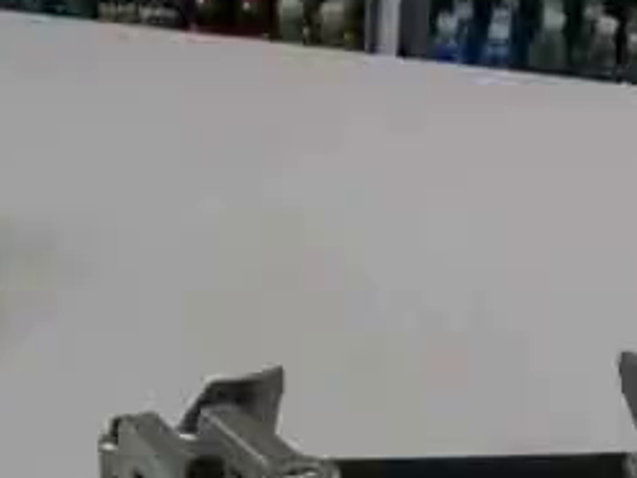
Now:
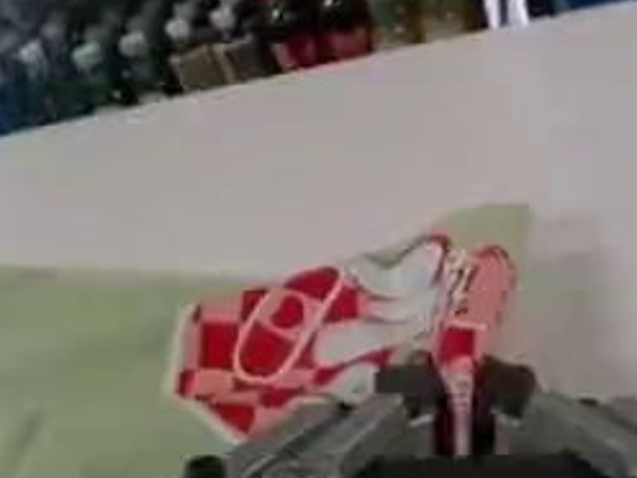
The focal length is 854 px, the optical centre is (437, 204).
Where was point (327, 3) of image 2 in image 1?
[245, 7]
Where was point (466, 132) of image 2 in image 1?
[245, 93]
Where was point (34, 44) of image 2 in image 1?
out of view
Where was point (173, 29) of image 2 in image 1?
out of view
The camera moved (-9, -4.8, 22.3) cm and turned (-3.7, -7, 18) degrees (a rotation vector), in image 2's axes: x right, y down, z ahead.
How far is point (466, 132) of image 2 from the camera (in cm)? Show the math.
In image 1: (245, 93)
Lens distortion: small
With the camera's turn undone = (245, 93) rotated by (3.7, 7, -18) degrees = (317, 88)
Parallax in x = 317 - 466 = -149 px
Pixels from centre = 317 - 437 = -120 px
Depth = (focal length × move right - pixels from centre × move ahead) / parallax = (854 × (-9) - (-120) × 22.3) / (-149) = (-7686 - (-2676)) / (-149) = -5010 / (-149) = 33.6 cm
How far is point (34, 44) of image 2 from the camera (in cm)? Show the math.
In image 1: out of view, so can't triangulate
Depth by eye ≈ 120.3 cm
